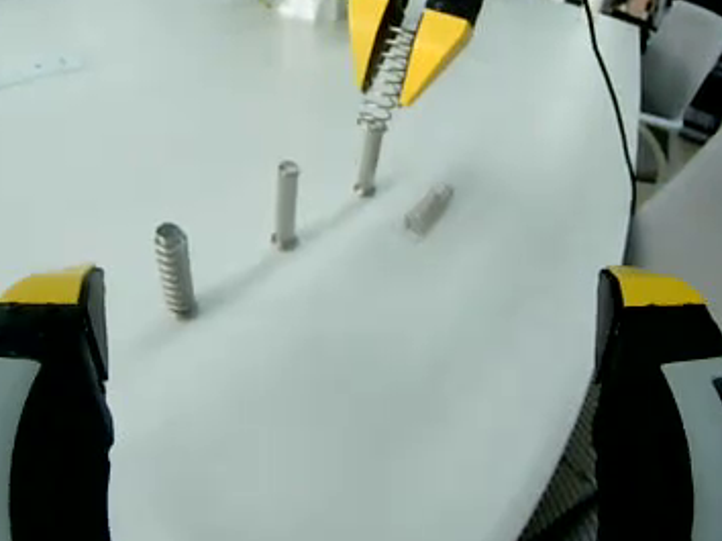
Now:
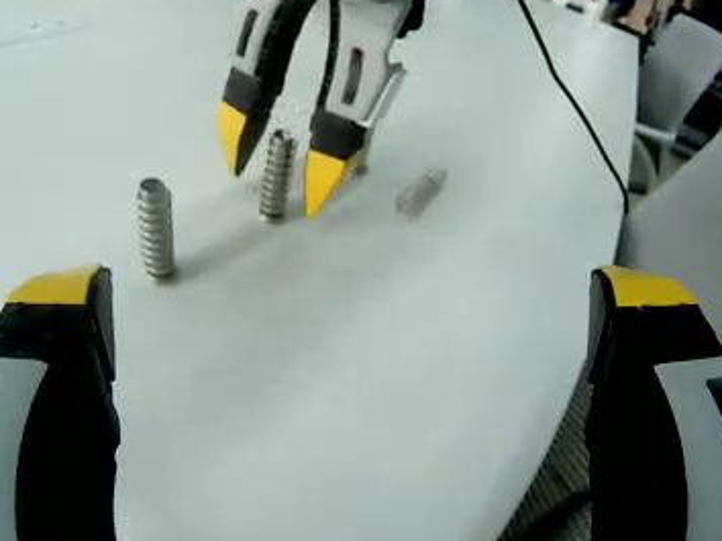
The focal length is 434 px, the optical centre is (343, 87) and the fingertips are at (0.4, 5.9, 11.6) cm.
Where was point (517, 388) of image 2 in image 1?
[529, 396]
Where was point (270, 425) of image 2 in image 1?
[290, 445]
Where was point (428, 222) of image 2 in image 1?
[436, 238]
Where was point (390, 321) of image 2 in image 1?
[403, 339]
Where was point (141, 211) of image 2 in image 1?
[159, 255]
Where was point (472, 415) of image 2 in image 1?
[486, 424]
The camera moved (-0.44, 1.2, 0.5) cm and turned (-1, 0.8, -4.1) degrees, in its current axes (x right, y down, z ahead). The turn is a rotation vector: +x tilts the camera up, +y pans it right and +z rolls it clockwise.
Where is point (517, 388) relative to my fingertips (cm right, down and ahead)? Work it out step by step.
Same point in image 1: (529, 396)
Lens distortion: too large to triangulate
Depth by eye ≈ 15.7 cm
Right of the camera ≈ 8.3 cm
Down from the camera ≈ 14.3 cm
From the fingertips = (right, down, depth) - fingertips = (8.3, 14.3, 15.7) - (0.4, 5.9, 11.6) = (7.9, 8.4, 4.1) cm
Between the fingers? no
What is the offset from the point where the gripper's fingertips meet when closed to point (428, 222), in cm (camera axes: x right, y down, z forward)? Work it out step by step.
Same point in image 1: (436, 238)
Lens distortion: too large to triangulate
Depth by eye ≈ 27.0 cm
Right of the camera ≈ 5.6 cm
Down from the camera ≈ 8.8 cm
From the fingertips = (right, down, depth) - fingertips = (5.6, 8.8, 27.0) - (0.4, 5.9, 11.6) = (5.2, 2.9, 15.4) cm
Between the fingers? no
